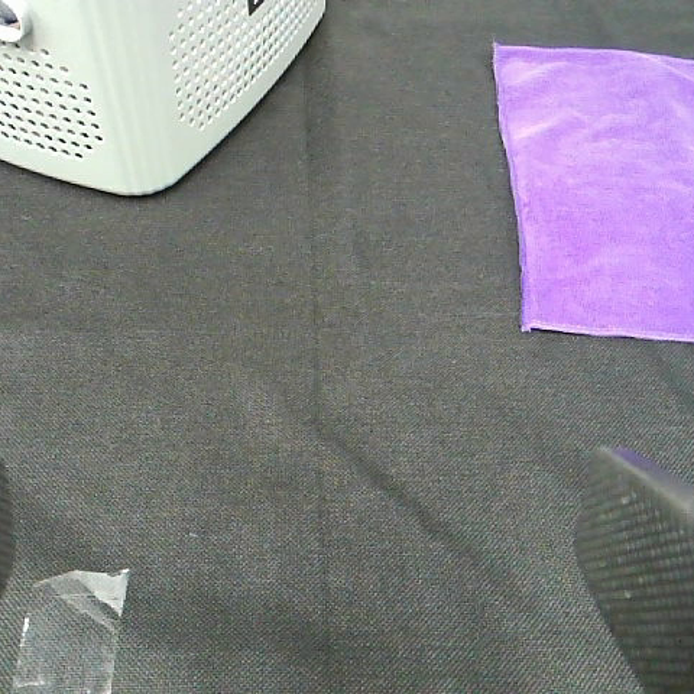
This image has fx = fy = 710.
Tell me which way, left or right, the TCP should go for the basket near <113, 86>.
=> left
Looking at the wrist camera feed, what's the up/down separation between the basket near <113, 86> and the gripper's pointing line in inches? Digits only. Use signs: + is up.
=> 1.9
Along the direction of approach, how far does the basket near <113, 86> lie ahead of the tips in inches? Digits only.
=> 13.9
